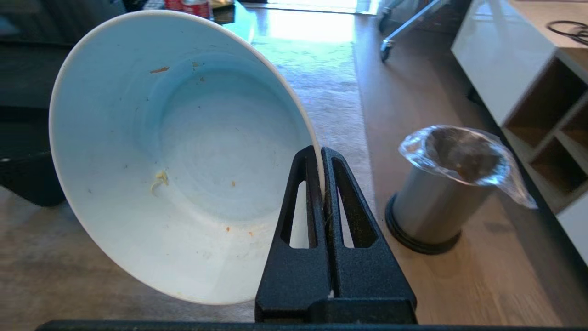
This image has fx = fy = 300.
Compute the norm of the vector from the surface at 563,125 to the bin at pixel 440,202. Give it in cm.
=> 46.3 cm
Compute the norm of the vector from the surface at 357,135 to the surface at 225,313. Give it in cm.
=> 80.9 cm
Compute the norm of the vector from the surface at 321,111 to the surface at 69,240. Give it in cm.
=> 100.0 cm
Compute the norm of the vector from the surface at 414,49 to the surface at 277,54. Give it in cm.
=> 81.9 cm
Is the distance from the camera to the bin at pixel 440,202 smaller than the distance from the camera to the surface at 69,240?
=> yep
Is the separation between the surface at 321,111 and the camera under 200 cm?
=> yep
